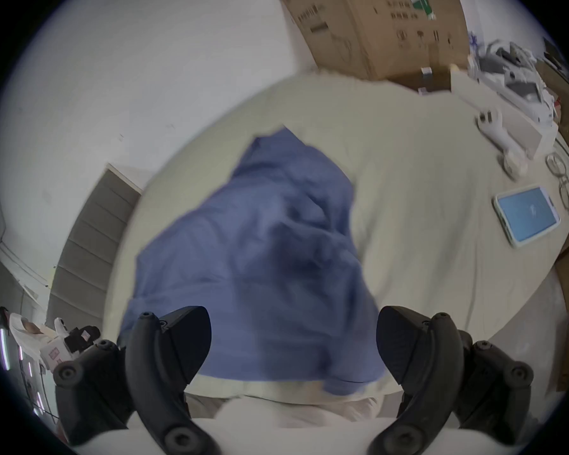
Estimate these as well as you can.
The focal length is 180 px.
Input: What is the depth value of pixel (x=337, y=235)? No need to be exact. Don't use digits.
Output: Twenty-one centimetres
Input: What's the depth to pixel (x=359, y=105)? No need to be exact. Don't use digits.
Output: Thirty-four centimetres
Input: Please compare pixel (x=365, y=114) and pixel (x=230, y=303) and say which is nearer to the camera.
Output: Pixel (x=230, y=303)
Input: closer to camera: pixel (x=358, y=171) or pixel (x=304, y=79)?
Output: Pixel (x=358, y=171)
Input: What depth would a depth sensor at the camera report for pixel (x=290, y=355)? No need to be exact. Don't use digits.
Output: Seventeen centimetres
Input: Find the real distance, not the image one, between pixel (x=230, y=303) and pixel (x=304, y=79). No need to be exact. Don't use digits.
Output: Eighty-seven centimetres
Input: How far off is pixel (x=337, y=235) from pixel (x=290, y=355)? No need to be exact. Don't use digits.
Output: Fifteen centimetres
